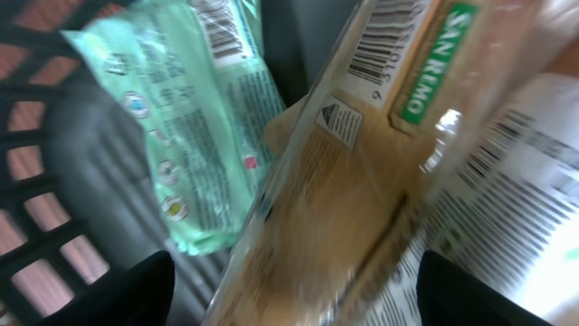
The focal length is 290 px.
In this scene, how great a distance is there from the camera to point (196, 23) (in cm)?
12.0

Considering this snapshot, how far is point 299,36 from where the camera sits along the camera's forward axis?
0.140 m

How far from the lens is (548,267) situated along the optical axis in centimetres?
7.1

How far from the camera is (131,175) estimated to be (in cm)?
17.3

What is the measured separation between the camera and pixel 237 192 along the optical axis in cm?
14.2

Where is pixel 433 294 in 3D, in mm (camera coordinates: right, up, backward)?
(35, -32, -72)

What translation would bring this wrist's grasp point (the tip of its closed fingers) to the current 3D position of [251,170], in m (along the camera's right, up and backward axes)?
(-0.017, 0.031, -0.042)

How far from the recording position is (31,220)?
14.7cm

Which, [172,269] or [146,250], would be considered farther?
[146,250]

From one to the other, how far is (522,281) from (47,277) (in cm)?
19.2

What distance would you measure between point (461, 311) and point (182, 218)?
4.79 inches

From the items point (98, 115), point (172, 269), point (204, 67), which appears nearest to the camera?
point (172, 269)

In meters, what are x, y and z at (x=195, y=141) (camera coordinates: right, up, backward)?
(-0.043, 0.010, -0.134)

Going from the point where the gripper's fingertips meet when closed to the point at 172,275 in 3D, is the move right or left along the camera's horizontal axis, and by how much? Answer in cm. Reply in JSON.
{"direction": "left", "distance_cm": 3.8}

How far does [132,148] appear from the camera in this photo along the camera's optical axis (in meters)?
0.169

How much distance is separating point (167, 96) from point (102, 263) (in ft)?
0.356

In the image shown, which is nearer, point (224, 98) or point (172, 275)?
point (172, 275)

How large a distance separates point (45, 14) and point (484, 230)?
16.1 centimetres

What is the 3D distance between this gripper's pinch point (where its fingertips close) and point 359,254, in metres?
0.025

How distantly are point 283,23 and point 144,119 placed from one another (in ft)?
0.256

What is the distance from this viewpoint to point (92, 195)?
173 millimetres

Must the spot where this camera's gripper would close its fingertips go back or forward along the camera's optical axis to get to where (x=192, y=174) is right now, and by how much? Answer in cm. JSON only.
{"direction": "forward", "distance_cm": 4.4}

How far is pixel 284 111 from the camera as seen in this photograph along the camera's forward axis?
132 millimetres

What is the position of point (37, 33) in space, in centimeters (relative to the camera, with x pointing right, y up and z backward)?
(-9.7, 5.0, -11.1)

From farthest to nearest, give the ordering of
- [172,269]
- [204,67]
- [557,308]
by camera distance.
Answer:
[204,67] > [172,269] > [557,308]

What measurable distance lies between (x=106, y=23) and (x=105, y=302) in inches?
4.27

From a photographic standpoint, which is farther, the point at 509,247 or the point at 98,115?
the point at 98,115
